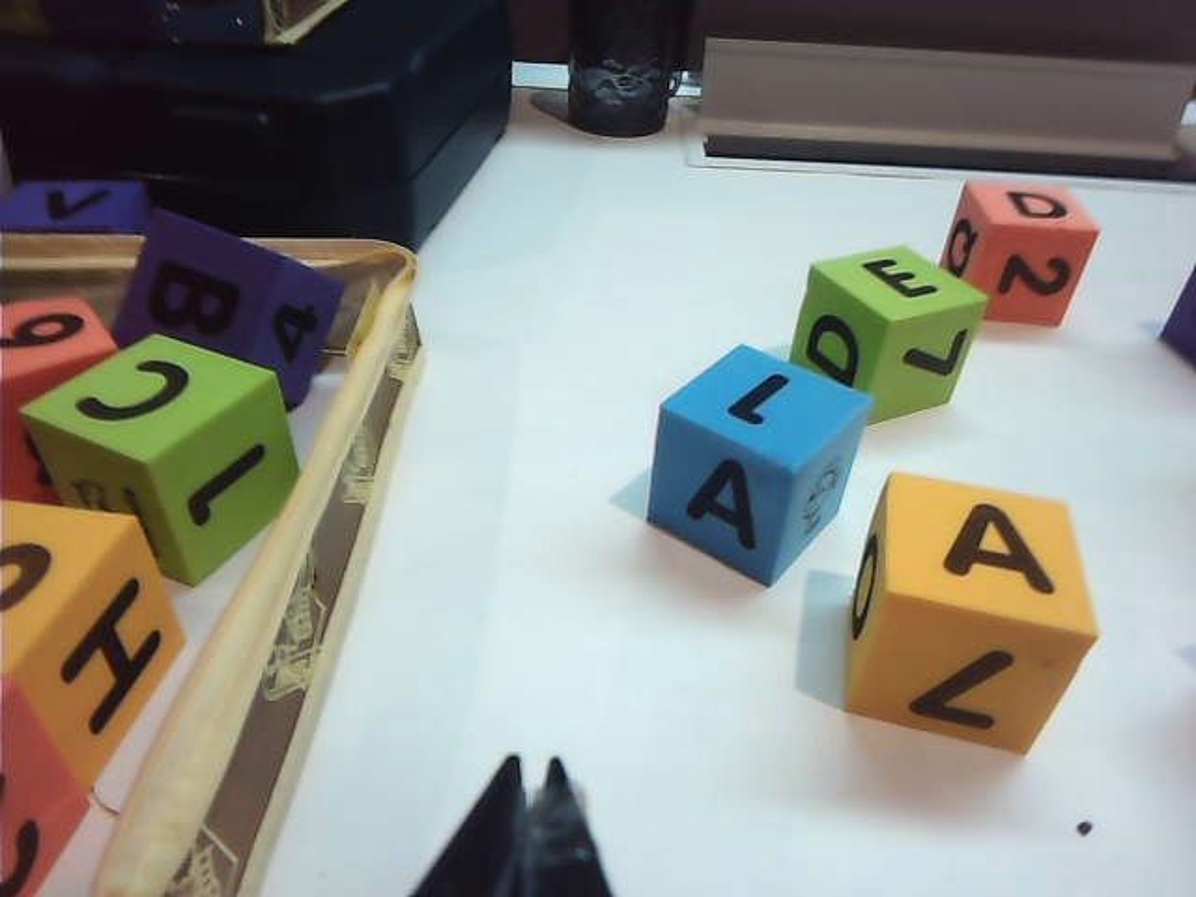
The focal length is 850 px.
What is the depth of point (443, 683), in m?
0.242
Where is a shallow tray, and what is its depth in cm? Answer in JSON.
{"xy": [283, 619], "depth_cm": 20.2}
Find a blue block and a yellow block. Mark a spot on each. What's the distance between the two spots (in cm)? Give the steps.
Blue block: pixel (757, 462), depth ≈ 25.4 cm
Yellow block: pixel (963, 606), depth ≈ 20.8 cm
Gap in the image plane ≈ 5.4 cm
Depth gap = 25.4 − 20.8 = 4.6 cm
Straight-line distance = √(gap in the image plane² + depth gap²) = √(5.4² + 4.6²) = 7.1 cm
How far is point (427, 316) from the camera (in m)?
0.403
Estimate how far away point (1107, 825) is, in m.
0.218
